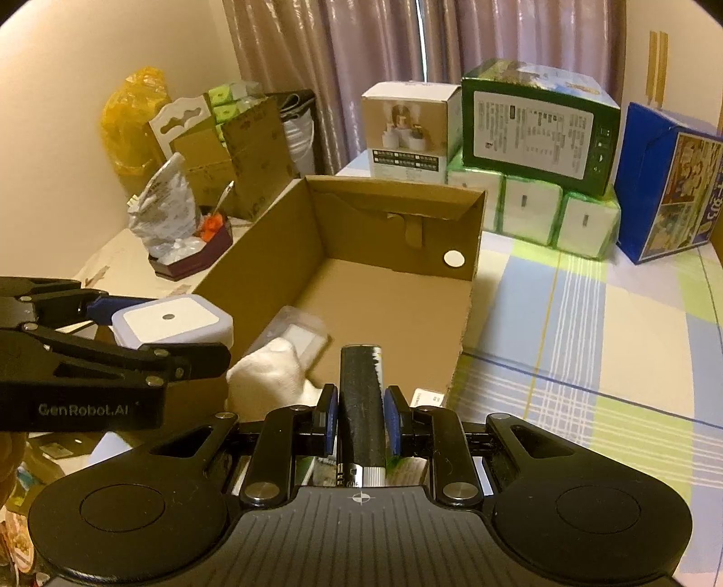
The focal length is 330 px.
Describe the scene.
A black gripper holds a dark, upright object in front of an open cardboard box with a white cloth and other items inside. Behind it, several boxes and green-and-white packages sit on a table with a pastel checked cloth. Curtains hang in the background, and a yellow bag and more clutter are on the left.
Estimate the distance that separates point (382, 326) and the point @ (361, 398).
Approx. 23.6 centimeters.
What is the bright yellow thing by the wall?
a plastic bag
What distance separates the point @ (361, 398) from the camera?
Approx. 14.3 centimeters.
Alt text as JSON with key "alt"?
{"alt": "A black robot gripper over an open cardboard box, with a checked tablecloth and packages behind it"}
